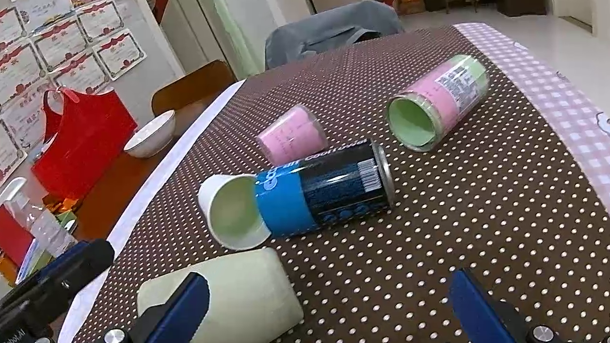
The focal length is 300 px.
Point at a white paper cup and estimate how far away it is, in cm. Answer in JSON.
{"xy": [226, 198], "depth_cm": 26.6}
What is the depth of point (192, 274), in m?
0.10
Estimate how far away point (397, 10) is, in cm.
398.1
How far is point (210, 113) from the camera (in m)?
0.69
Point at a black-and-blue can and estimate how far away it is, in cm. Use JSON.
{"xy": [329, 188], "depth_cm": 23.8}
